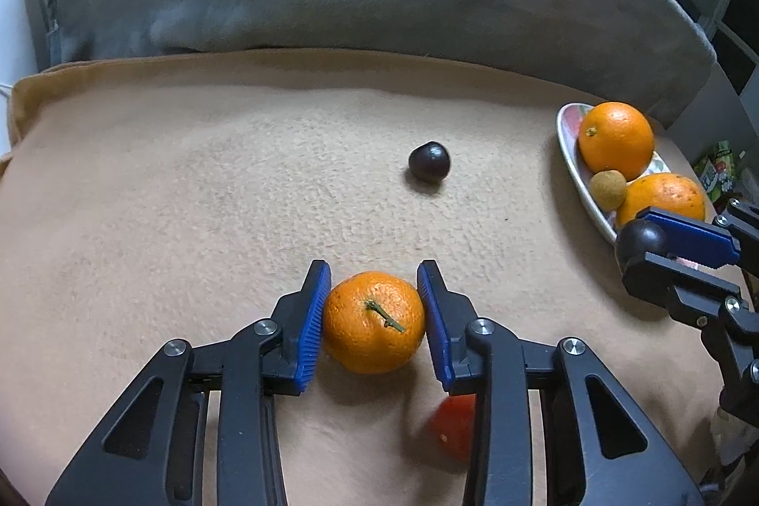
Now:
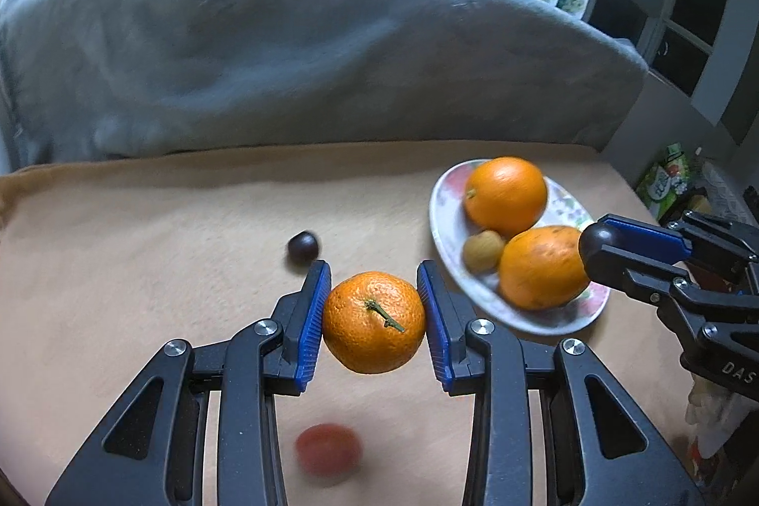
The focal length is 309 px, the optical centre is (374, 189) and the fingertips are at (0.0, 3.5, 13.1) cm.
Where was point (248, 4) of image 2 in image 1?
out of view
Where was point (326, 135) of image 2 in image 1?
[443, 49]
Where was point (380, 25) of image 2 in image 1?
out of view
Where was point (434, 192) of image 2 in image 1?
[558, 123]
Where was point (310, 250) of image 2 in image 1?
[439, 165]
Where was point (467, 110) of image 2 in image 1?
[573, 54]
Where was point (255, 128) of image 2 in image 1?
[369, 24]
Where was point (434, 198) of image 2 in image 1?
[559, 129]
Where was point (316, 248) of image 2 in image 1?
[447, 163]
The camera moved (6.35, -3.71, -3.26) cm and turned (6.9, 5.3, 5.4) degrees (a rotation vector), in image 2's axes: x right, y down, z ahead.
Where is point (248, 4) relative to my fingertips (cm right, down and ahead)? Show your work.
Match in image 1: out of view, so can't triangulate
Depth by eye: about 17.5 cm
Right of the camera: about -8.8 cm
Down from the camera: about -12.9 cm
Offset = (right, down, depth) - fingertips = (-8.8, -12.9, 17.5) - (0.0, 3.5, 13.1) = (-8.8, -16.4, 4.4) cm
Between the fingers? no
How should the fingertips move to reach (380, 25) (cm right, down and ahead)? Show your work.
Match in image 1: out of view, so can't triangulate
Depth by eye: about 20.8 cm
Right of the camera: about 0.4 cm
Down from the camera: about -12.2 cm
Offset = (right, down, depth) - fingertips = (0.4, -12.2, 20.8) - (0.0, 3.5, 13.1) = (0.4, -15.7, 7.7) cm
Between the fingers? no
